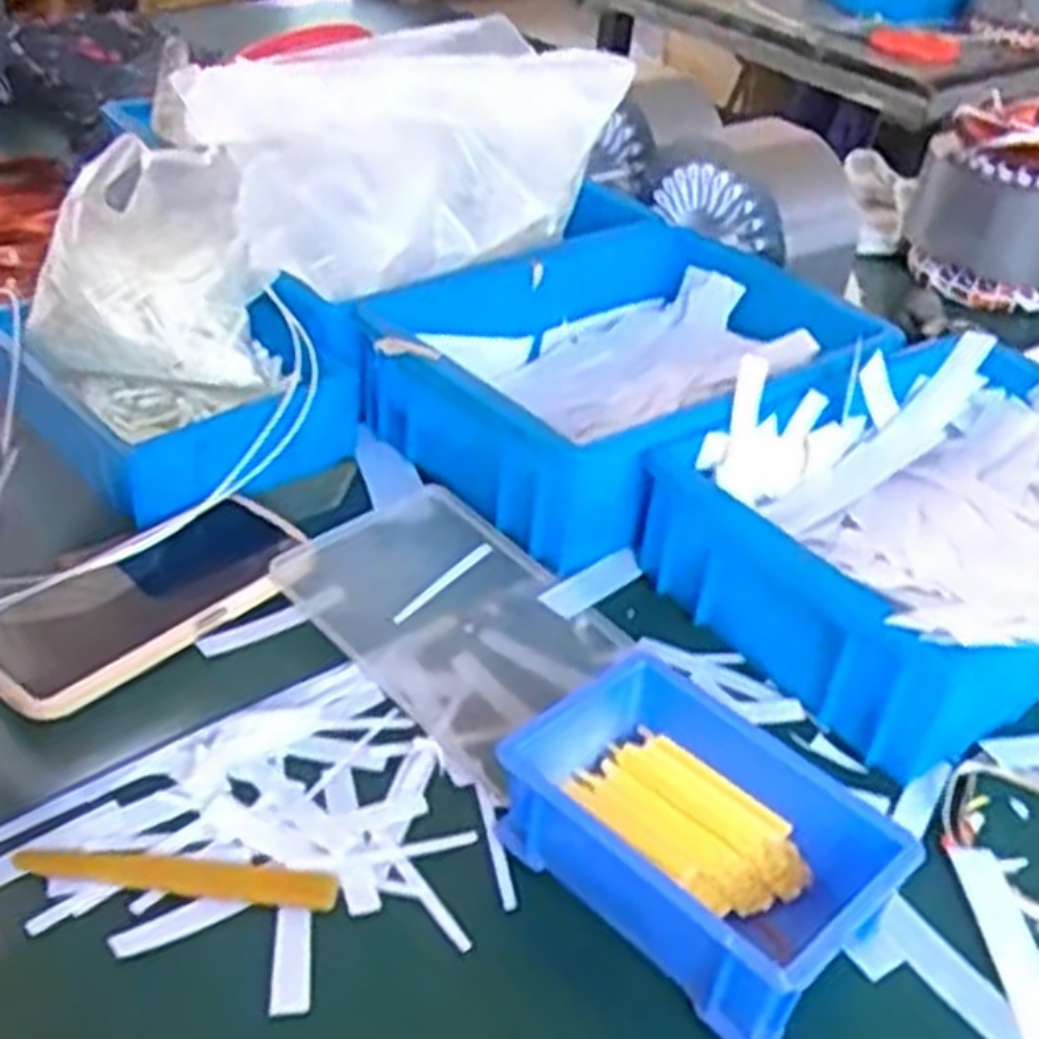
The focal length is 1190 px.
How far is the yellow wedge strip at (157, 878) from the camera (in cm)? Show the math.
Edge pixels: (12, 857), (339, 894)
Actual span ≈ 13.4 cm
Apparent span = √((339 − 12)² + (894 − 857)²) = 329 px
Distance from the camera = focal length × actual span ÷ apparent span = 1190 × 13.4 ÷ 329 = 48.5 cm
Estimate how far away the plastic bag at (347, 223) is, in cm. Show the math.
Edge pixels: (47, 367), (617, 57)
Actual span ≈ 40.0 cm
Apparent span = √((617 − 47)² + (367 − 57)²) = 649 px
Distance from the camera = focal length × actual span ÷ apparent span = 1190 × 40.0 ÷ 649 = 73.3 cm
